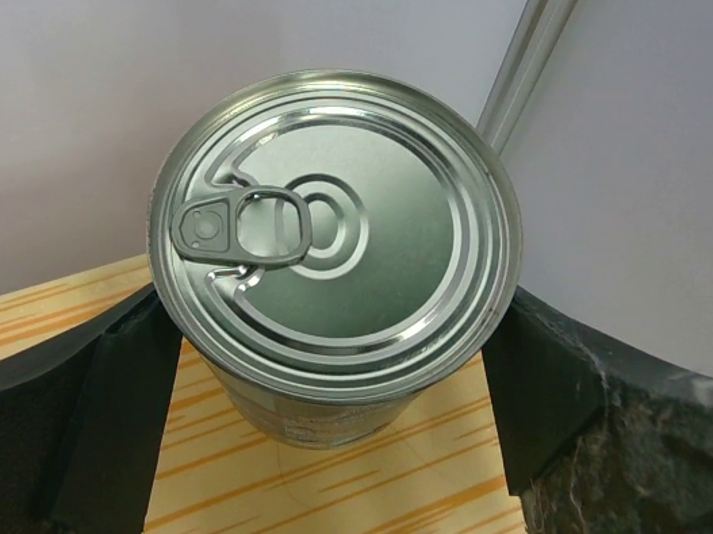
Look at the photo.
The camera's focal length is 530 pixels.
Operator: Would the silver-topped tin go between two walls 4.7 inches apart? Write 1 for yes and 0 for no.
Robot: 1
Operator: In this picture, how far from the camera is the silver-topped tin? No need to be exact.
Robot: 4 inches.
